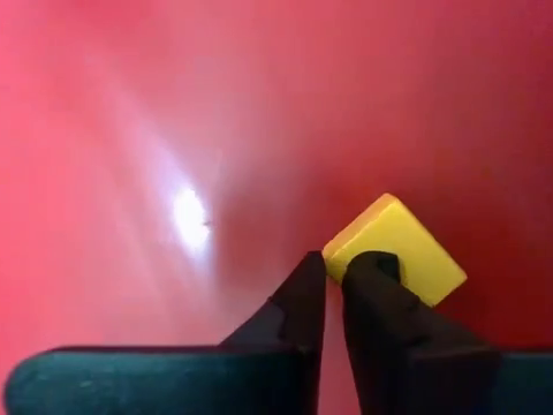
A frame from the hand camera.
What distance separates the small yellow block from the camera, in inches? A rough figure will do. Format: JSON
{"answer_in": 4}
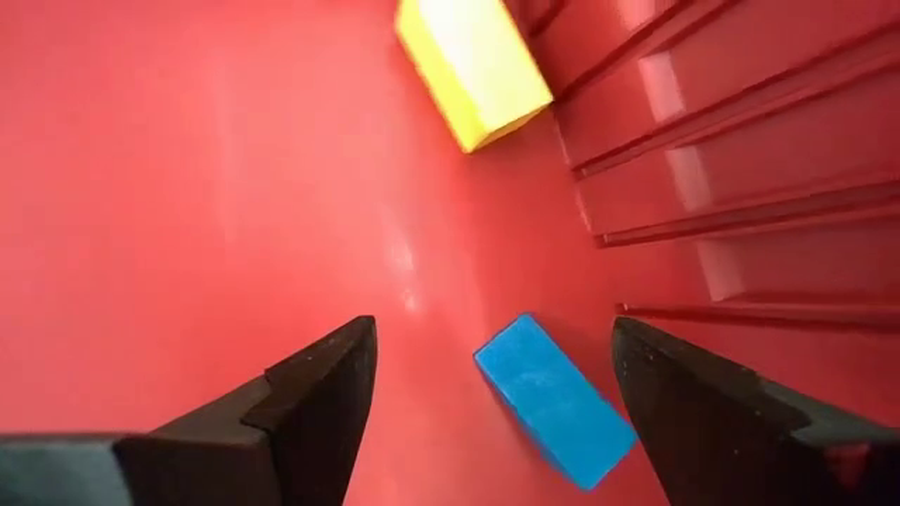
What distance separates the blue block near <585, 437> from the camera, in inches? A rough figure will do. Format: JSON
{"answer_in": 7}
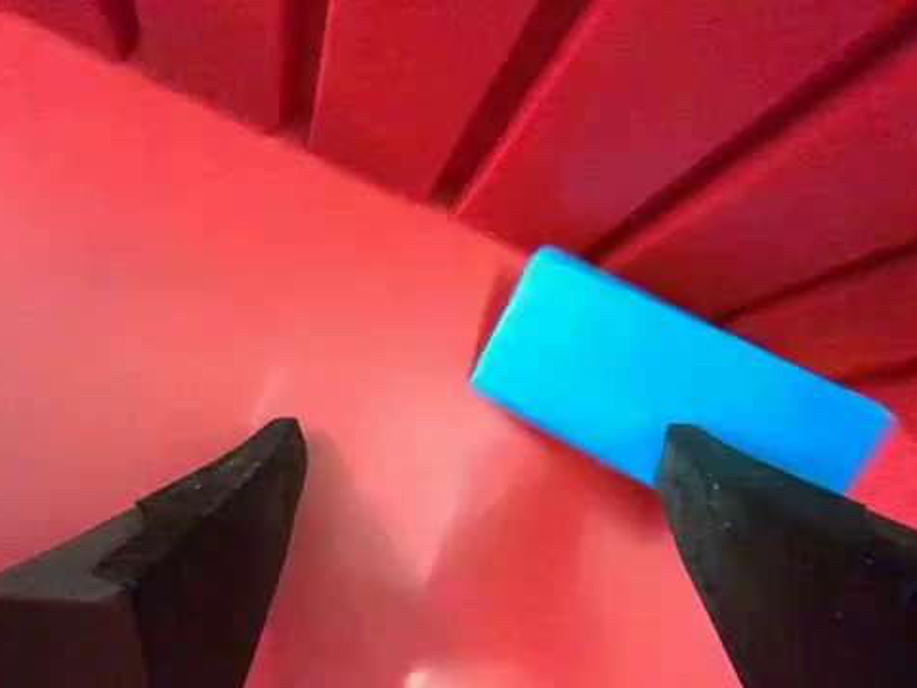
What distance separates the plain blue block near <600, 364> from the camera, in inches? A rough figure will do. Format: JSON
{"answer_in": 4}
